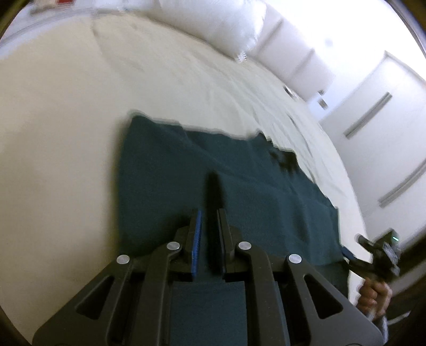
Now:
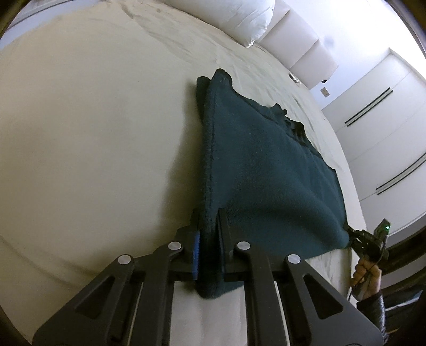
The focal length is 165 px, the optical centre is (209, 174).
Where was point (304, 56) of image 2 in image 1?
[300, 67]
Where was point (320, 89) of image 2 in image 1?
[318, 101]
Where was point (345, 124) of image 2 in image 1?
[345, 136]
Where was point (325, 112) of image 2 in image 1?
[323, 125]
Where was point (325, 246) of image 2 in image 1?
hidden
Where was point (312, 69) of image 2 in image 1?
[309, 81]
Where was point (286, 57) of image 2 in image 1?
[282, 69]
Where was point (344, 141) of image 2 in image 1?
[344, 153]
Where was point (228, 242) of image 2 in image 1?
on the gripper
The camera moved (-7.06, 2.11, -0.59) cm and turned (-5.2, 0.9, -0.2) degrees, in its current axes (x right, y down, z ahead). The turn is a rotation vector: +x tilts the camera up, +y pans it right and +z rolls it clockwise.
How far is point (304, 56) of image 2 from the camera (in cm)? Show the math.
Same point in image 1: (300, 67)
Lens distortion: too large to triangulate
Estimated depth ≈ 128.7 cm
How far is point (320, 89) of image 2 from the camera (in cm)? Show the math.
Same point in image 1: (318, 101)
Lens distortion: too large to triangulate
Estimated depth ≈ 181.6 cm
